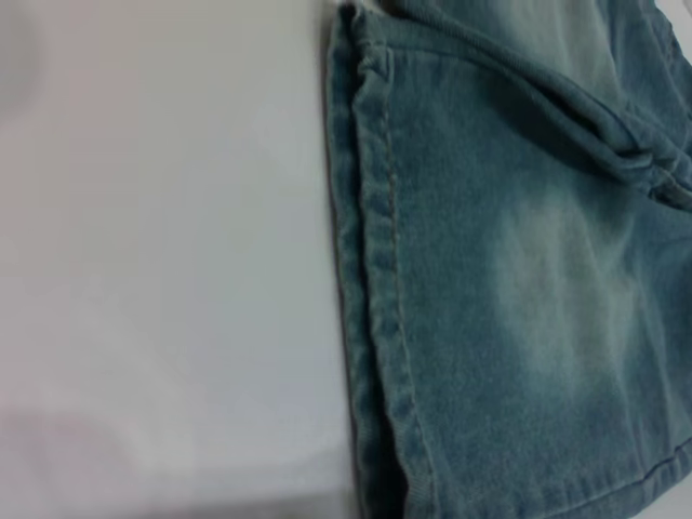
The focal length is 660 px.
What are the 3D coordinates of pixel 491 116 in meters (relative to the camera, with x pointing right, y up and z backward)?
(0.064, 0.061, -0.276)

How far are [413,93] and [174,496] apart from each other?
0.512 ft

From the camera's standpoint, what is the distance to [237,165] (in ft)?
0.568

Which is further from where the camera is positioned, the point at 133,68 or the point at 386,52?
the point at 386,52

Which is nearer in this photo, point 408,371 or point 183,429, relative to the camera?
point 183,429

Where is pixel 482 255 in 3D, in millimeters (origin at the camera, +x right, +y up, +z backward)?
(56, 2, -256)

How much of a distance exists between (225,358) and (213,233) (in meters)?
0.031

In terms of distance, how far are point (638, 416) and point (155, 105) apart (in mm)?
301

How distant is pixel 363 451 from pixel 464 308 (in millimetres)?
73

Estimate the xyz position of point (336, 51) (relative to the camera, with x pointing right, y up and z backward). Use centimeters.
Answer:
(-0.1, 6.6, -20.8)

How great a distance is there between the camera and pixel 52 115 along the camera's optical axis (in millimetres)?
137

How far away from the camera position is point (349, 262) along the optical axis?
20.0 cm

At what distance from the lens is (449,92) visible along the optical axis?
253 mm

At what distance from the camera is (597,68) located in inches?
14.61

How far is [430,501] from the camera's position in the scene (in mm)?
201

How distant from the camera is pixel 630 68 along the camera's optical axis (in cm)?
42.3

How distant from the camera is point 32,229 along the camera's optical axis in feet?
0.429

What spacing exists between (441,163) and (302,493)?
12.7cm

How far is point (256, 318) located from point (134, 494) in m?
0.051

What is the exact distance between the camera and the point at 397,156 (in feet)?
0.727

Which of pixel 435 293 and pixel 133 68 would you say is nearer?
pixel 133 68
